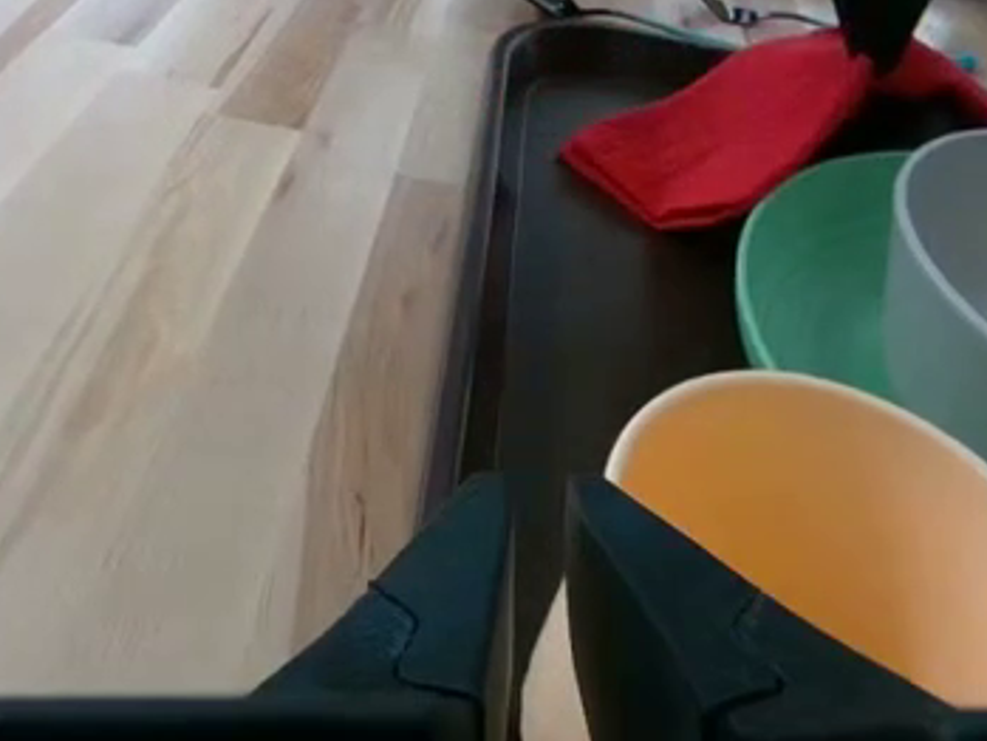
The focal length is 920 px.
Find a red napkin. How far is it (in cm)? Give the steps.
Pixel: (688, 156)
Edges: (593, 180), (951, 64)
Size in pixels = √((951 − 593)² + (180 − 64)²) = 376 px
True size ≈ 16.6 cm
Distance from the camera = focal length × true size / size in pixels = 920 × 16.6 / 376 = 40.6 cm
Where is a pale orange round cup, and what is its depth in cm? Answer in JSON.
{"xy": [818, 487], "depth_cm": 19.1}
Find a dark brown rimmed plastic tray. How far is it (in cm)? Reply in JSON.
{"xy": [592, 318], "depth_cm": 33.5}
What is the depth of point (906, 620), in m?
0.19
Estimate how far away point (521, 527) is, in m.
0.26
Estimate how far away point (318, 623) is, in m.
0.23
